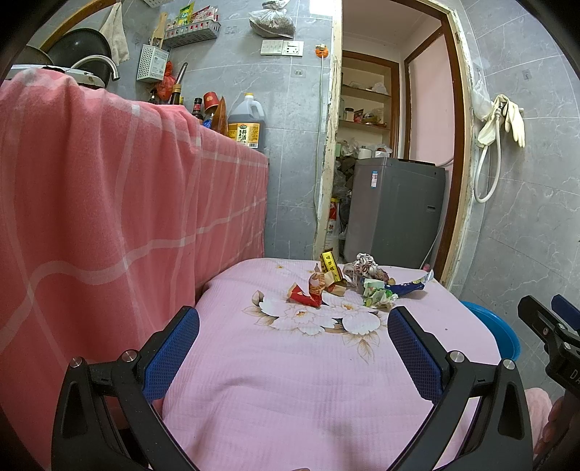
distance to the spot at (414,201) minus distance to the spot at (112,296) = 107.7 cm
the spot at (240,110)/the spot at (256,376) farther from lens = the spot at (240,110)
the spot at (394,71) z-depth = 157.1 cm
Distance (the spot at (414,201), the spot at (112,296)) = 141.7 cm
